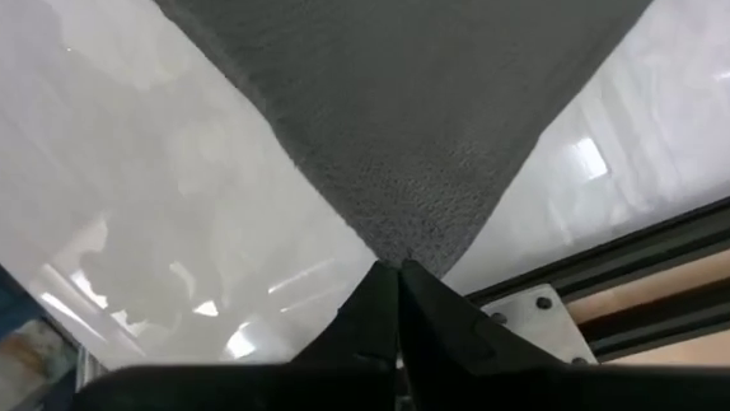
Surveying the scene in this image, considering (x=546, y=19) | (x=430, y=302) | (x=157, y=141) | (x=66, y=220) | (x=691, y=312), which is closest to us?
(x=430, y=302)

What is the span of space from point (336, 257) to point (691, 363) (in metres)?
0.246

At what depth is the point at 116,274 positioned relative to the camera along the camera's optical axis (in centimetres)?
36.6

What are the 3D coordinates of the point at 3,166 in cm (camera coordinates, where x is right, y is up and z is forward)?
(-30.5, 3.3, 33.8)

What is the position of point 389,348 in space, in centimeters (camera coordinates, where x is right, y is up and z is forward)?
(0.4, -2.2, 6.3)

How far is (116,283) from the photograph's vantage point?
371 millimetres

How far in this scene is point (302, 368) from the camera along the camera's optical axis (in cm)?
3.5

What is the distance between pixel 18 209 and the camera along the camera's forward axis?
0.356 metres

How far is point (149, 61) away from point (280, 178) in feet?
0.382

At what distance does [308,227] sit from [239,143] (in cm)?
7.6

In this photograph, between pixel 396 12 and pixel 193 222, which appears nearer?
pixel 396 12

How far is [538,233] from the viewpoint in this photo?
0.869 ft

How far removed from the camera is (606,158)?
237 mm

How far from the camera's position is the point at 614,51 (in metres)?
0.215

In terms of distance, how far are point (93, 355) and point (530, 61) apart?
48.8 centimetres

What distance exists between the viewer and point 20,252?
14.94 inches

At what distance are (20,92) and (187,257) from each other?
0.572 ft

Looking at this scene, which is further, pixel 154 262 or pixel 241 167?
pixel 154 262

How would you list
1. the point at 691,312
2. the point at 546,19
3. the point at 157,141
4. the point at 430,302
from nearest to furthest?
1. the point at 430,302
2. the point at 546,19
3. the point at 691,312
4. the point at 157,141

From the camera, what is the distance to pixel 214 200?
0.309 meters

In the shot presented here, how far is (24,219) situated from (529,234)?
421 millimetres

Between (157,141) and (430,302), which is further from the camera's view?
(157,141)

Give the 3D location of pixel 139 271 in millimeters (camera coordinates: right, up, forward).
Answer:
(-199, -58, 358)
